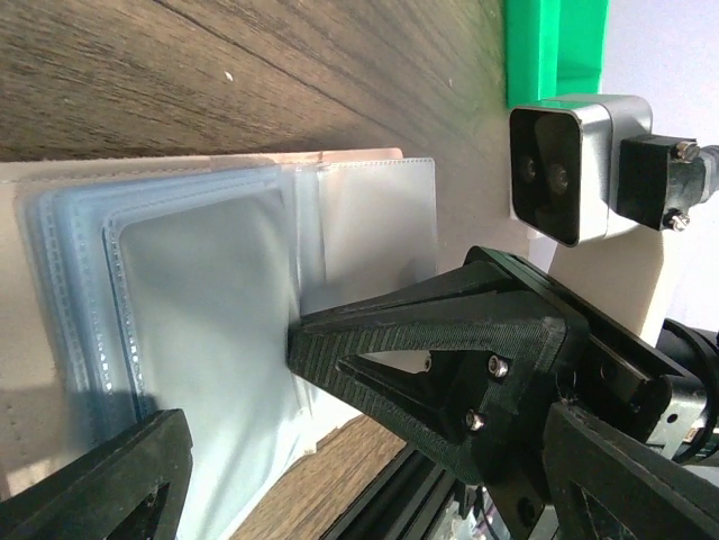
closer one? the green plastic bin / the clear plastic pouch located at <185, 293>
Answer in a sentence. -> I'd say the clear plastic pouch.
